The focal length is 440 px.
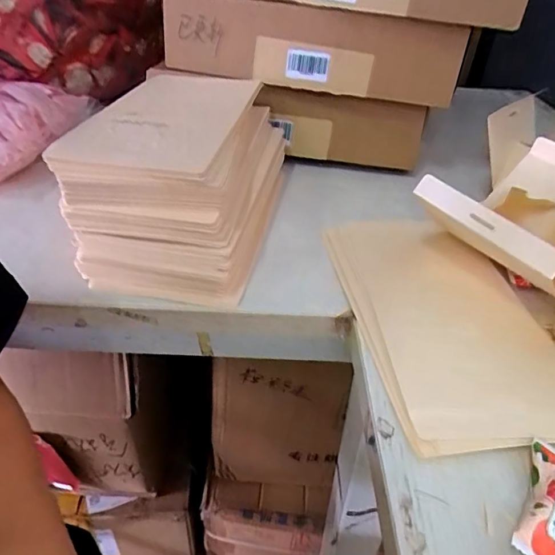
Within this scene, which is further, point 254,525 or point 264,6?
point 254,525

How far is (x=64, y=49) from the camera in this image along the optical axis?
59.3 cm

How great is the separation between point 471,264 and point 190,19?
0.426 metres

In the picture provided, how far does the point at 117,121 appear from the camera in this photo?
0.394 metres

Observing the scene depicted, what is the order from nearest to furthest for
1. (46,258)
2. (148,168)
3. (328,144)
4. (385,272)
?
(148,168) < (385,272) < (46,258) < (328,144)

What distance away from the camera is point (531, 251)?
310mm

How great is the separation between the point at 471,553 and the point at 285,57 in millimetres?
490

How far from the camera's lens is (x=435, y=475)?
9.86 inches

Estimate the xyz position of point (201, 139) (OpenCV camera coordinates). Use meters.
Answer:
(-0.064, -0.116, 0.373)

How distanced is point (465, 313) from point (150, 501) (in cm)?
56.8

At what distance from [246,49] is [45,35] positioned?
271 mm

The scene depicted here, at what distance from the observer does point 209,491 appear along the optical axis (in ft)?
2.264

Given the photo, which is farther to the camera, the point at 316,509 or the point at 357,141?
the point at 316,509

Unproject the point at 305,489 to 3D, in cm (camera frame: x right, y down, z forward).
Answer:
(4.5, 34.3, 71.8)

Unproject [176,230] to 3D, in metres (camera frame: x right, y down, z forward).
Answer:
(-0.078, -0.036, 0.342)

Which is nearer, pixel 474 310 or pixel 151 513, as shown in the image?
pixel 474 310

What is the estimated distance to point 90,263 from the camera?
1.178ft

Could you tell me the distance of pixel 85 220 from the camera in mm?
345

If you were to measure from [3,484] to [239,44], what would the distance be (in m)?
0.489

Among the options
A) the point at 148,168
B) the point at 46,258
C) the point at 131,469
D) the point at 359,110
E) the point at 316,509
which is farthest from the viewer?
the point at 316,509

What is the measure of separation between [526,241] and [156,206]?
0.271 metres

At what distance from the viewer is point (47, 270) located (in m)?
0.468

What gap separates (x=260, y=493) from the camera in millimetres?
701
